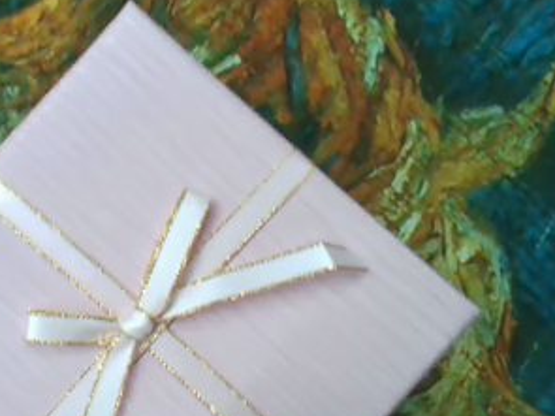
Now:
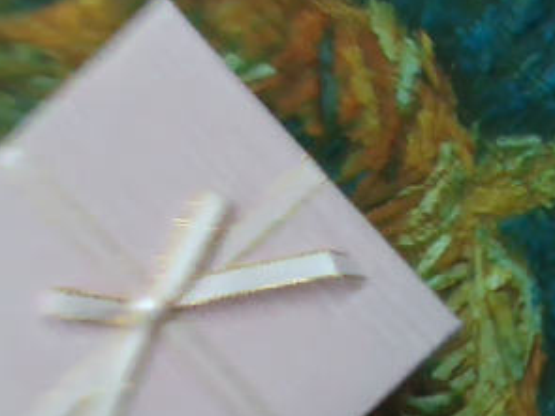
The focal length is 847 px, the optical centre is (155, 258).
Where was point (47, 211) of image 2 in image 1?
[37, 242]
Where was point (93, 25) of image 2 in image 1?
[54, 28]
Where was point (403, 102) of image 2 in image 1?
[370, 83]
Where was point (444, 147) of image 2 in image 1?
[411, 125]
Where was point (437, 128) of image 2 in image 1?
[403, 106]
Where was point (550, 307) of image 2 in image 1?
[517, 274]
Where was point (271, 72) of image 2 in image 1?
[238, 62]
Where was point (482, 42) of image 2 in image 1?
[443, 16]
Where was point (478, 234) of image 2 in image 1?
[447, 208]
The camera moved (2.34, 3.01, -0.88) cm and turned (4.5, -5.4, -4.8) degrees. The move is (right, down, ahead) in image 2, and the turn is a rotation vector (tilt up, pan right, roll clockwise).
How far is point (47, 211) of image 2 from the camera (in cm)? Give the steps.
Same point in image 1: (37, 242)
Lens distortion: small
With the camera's turn undone = (37, 242) rotated by (-4.5, 5.4, 4.8) degrees = (116, 302)
Disparity in y = 302 - 211 = 91 px
Pixels from centre = 302 - 258 = 44 px
Depth = (focal length * move down - pixels from centre * move ahead) / disparity = (847 * 3.01 - 44 * (-0.88)) / 91 = (2549.47 - (-38.72)) / 91 = 2588.19 / 91 = 28.4 cm
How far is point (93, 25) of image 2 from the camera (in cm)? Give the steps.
Same point in image 1: (54, 28)
Lens distortion: small
With the camera's turn undone = (54, 28) rotated by (-4.5, 5.4, 4.8) degrees = (152, 95)
Disparity in y = 95 - 25 = 70 px
Pixels from centre = 95 - 258 = -163 px
Depth = (focal length * move down - pixels from centre * move ahead) / disparity = (847 * 3.01 - (-163) * (-0.88)) / 70 = (2549.47 - 143.44) / 70 = 2406.03 / 70 = 34.4 cm
